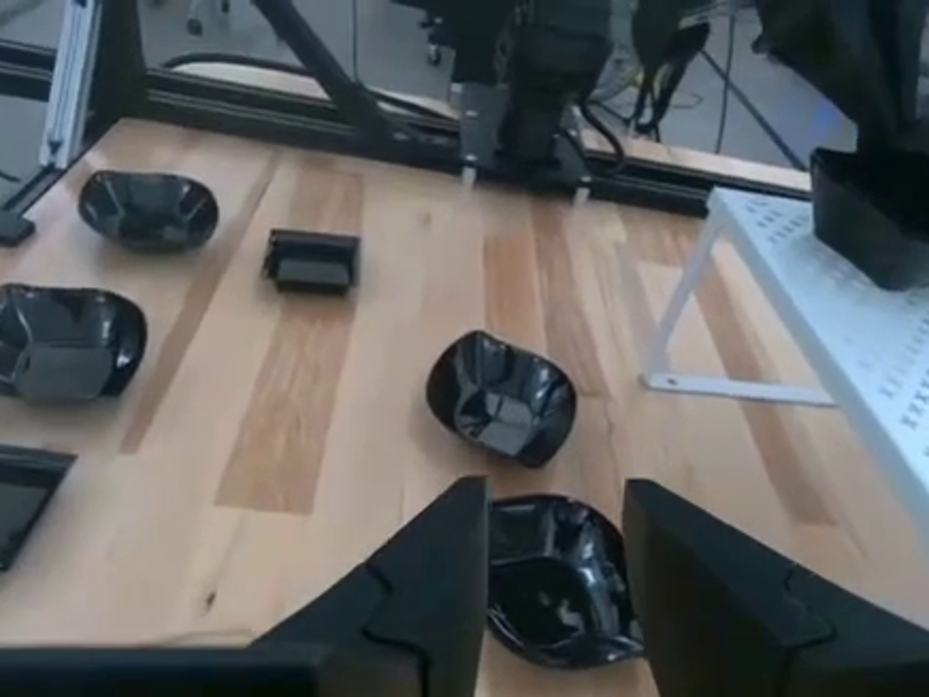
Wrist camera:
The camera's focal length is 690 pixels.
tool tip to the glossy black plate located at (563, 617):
20 centimetres
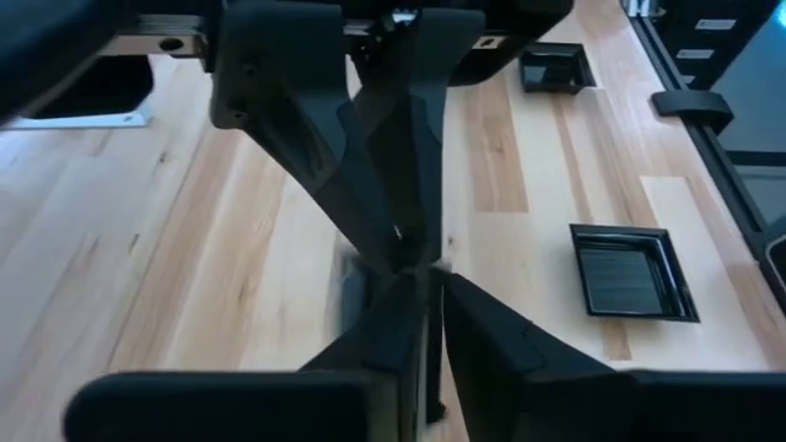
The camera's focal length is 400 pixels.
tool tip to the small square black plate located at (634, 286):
19 centimetres
